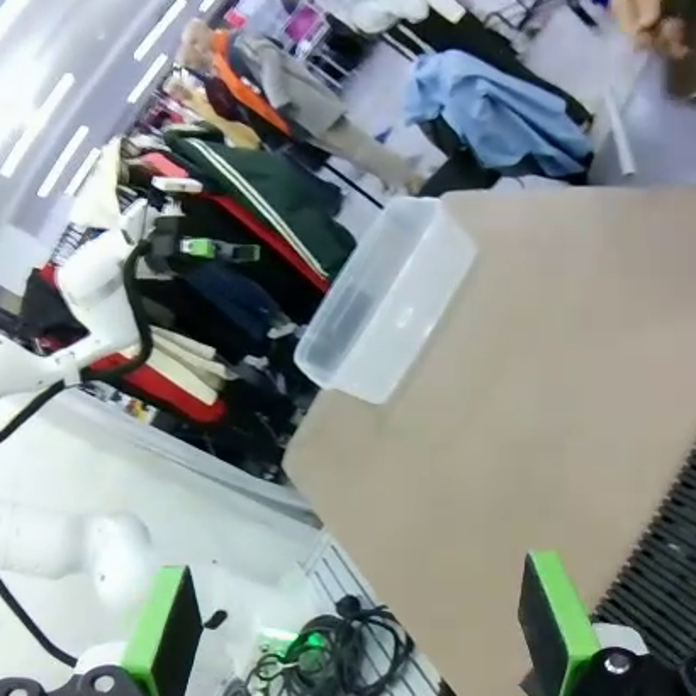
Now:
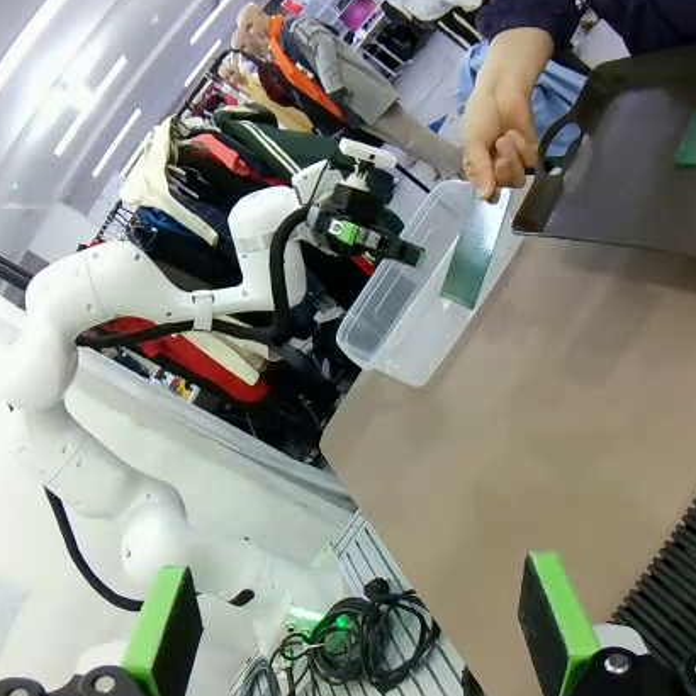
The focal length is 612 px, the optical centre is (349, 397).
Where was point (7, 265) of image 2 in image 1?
out of view
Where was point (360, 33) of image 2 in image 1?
[304, 45]
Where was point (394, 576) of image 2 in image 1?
[364, 592]
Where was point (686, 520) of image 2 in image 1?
[652, 528]
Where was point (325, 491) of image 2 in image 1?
[288, 508]
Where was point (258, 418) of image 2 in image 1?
[216, 436]
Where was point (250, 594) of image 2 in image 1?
[223, 616]
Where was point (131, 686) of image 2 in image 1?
on the gripper
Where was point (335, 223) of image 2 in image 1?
moved
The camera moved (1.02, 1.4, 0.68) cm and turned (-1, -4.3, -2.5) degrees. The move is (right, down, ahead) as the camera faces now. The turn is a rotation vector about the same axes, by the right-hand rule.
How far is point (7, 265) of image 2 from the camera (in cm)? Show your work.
Match in image 1: out of view, so can't triangulate
Depth ~ 201.3 cm
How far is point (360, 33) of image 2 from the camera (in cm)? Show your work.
Match in image 1: (304, 45)
Lens distortion: too large to triangulate
Depth ~ 683.9 cm
